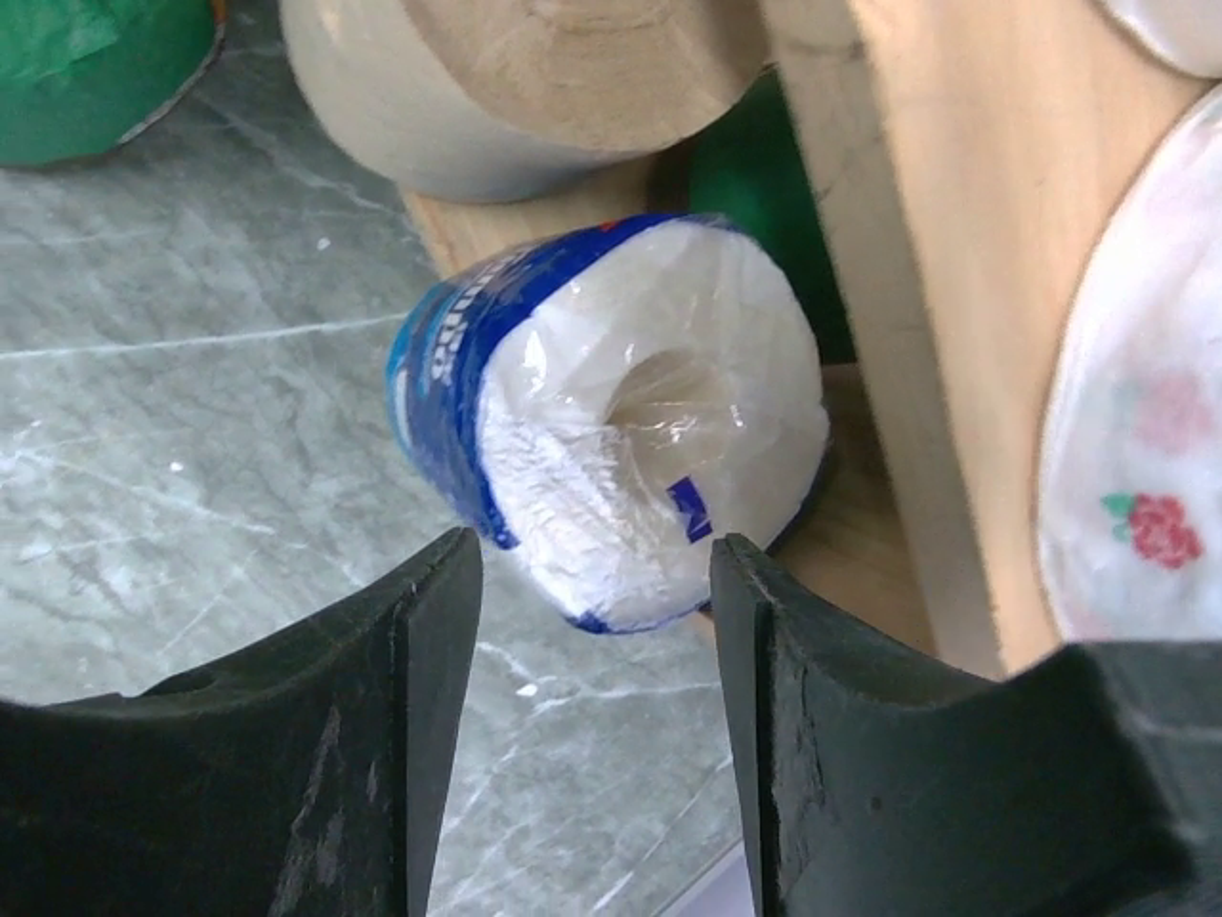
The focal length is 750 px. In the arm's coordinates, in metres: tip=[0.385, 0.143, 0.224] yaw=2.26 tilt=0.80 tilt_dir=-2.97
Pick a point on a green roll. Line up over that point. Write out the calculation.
Green roll: pixel (90, 67)
Spot straight below the gripper: (574, 514)
Error right in the picture: about -0.090 m
Error up in the picture: about 0.101 m
Picture right, in the arm's axes = (cos(yaw), sin(yaw)) = (cos(2.26), sin(2.26)) = (-0.636, 0.772)
Picture up, in the arm's axes = (-sin(yaw), cos(yaw)) = (-0.772, -0.636)
Move = error right * picture right + error up * picture up = -0.090 * (-0.636, 0.772) + 0.101 * (-0.772, -0.636) = (-0.021, -0.134) m
Goal = tip + move = (0.385, 0.143) + (-0.021, -0.134) = (0.364, 0.009) m
Length of the move = sqrt((-0.021)^2 + (-0.134)^2) = 0.136 m
Lined up already (within 0.02 m)? 0.136 >= 0.02, so no
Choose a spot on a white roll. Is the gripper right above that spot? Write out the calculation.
White roll: pixel (468, 100)
Spot straight below the gripper: (574, 514)
Error right in the picture: about -0.016 m
Error up in the picture: about 0.088 m
Picture right, in the arm's axes = (cos(yaw), sin(yaw)) = (cos(2.26), sin(2.26)) = (-0.636, 0.772)
Picture up, in the arm's axes = (-sin(yaw), cos(yaw)) = (-0.772, -0.636)
Move = error right * picture right + error up * picture up = -0.016 * (-0.636, 0.772) + 0.088 * (-0.772, -0.636) = (-0.058, -0.068) m
Goal = tip + move = (0.385, 0.143) + (-0.058, -0.068) = (0.327, 0.075) m
Length of the move = sqrt((-0.058)^2 + (-0.068)^2) = 0.089 m
Lined up (within 0.02 m)? 0.089 >= 0.02, so no
